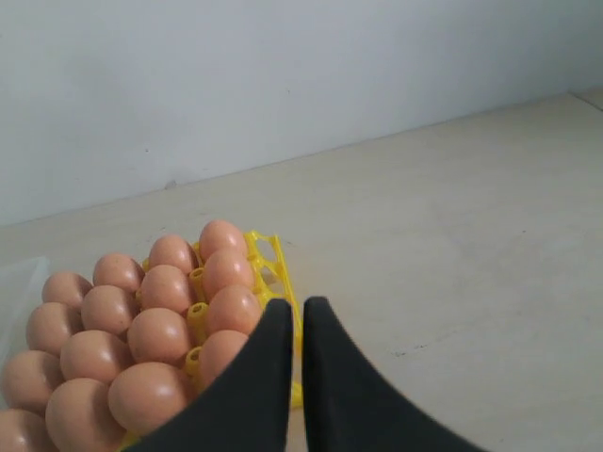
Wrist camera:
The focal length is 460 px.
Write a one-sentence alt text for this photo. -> A dark gripper reaches toward brown eggs in a yellow tray on a light tabletop.
Distance of pixel (237,75) from the lens? -> 612 millimetres
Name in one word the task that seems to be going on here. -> Sorting
Is pixel (320,228) nearer to the camera than the brown eggs near (161,333), or the other way round? -> the brown eggs near (161,333)
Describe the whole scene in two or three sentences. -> Brown eggs sit in rows in a yellow tray on the left side of a pale, wood-toned surface. A dark, forked gripper reaches in from the bottom of the view, and the rest of the surface to the right is mostly bare. A plain, pale wall rises behind it.
Is pixel (554,424) located more distant from the camera compared to pixel (180,117)? -> no
